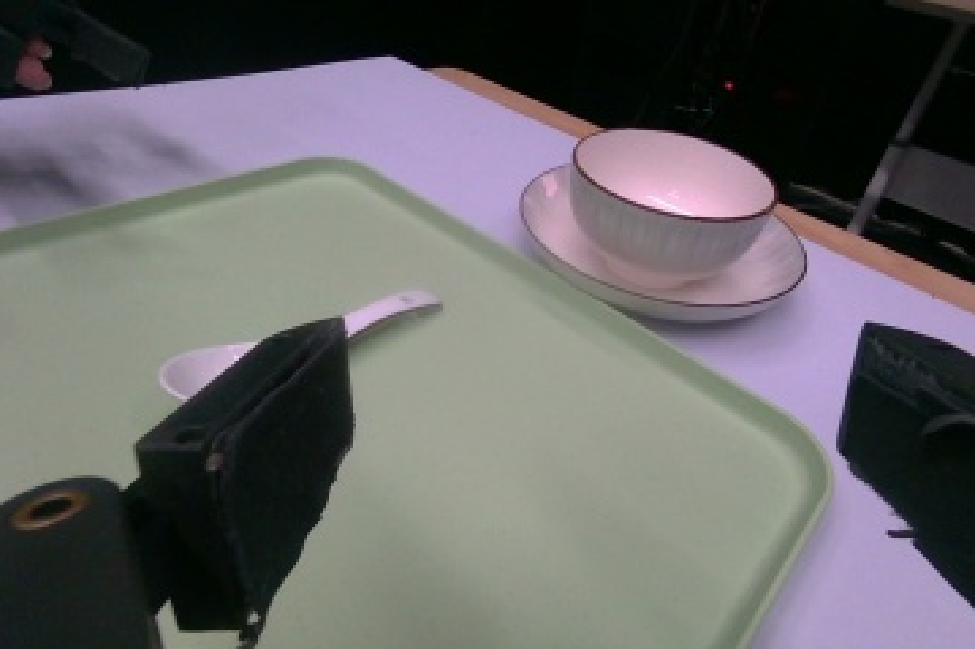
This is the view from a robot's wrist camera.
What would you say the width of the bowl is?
approx. 11.0 centimeters

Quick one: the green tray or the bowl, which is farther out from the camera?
the bowl

